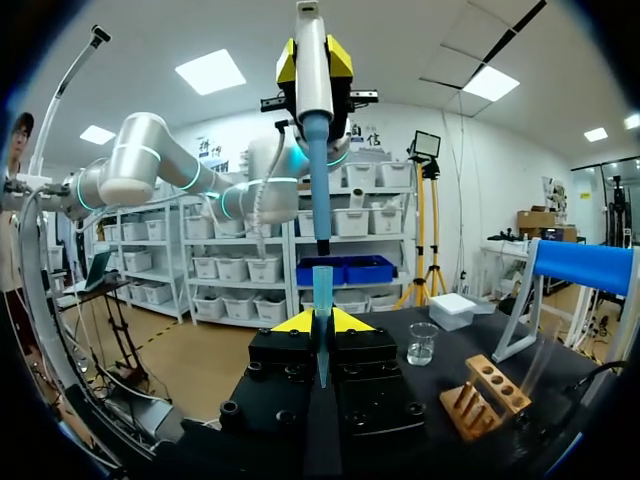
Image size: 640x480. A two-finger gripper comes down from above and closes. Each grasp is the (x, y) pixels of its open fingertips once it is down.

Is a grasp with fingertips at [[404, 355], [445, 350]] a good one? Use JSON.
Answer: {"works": false, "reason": "slips"}

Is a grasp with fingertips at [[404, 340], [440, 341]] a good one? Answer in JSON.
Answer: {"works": true}

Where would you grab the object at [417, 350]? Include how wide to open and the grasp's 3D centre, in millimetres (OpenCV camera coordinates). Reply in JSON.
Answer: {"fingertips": [[403, 340], [440, 342]], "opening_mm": 86, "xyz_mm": [212, 235, 378]}

